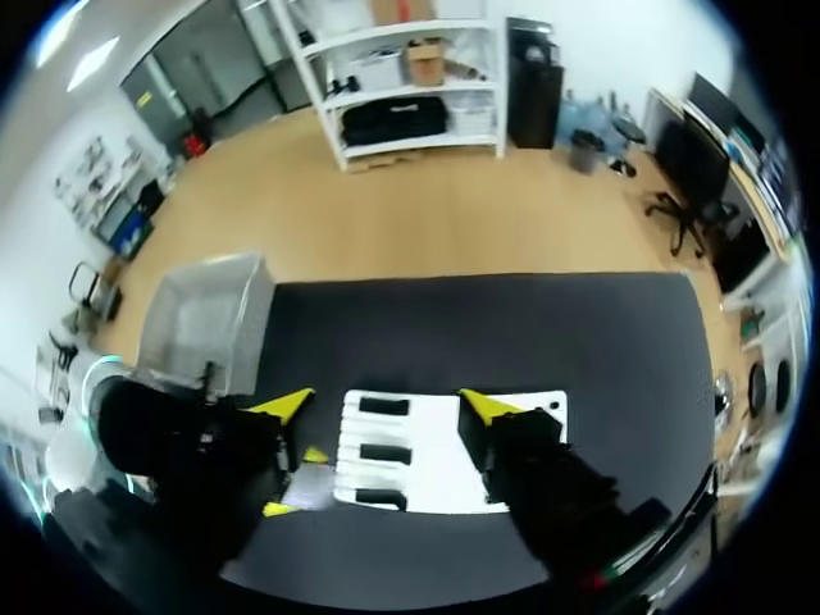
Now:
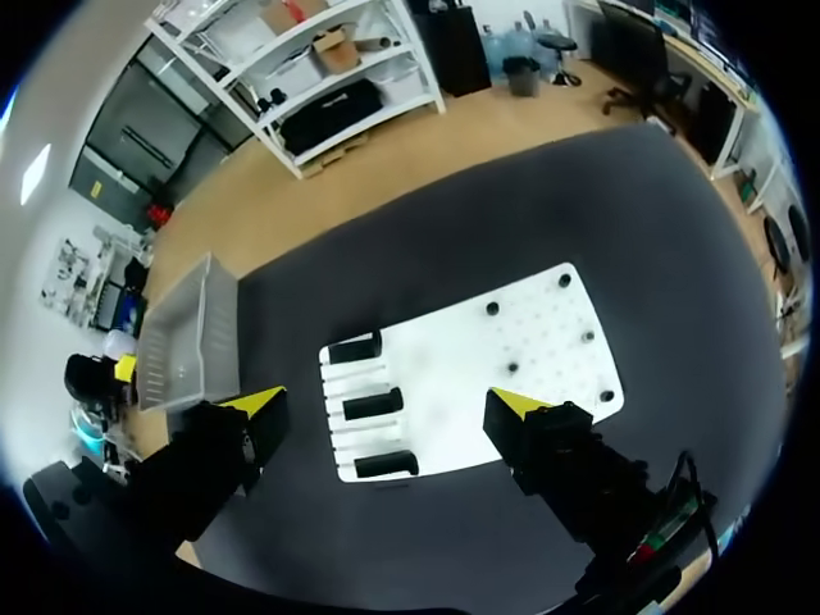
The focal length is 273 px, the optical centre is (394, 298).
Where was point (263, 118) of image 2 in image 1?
[330, 100]
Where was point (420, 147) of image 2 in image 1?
[467, 186]
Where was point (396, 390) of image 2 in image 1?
[410, 450]
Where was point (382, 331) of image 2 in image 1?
[408, 398]
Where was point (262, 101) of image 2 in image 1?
[335, 83]
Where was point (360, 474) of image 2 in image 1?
[358, 499]
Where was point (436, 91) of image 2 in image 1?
[501, 135]
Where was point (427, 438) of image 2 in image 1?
[416, 486]
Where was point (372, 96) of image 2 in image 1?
[439, 117]
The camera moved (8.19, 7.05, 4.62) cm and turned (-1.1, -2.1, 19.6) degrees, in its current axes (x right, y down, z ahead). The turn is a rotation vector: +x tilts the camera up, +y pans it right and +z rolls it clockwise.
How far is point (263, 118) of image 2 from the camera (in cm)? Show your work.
Match in image 1: (330, 100)
Lens distortion: too large to triangulate
Depth by eye ~ 129.0 cm
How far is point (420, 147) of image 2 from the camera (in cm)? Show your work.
Match in image 1: (467, 186)
Lens distortion: too large to triangulate
Depth by eye ~ 146.7 cm
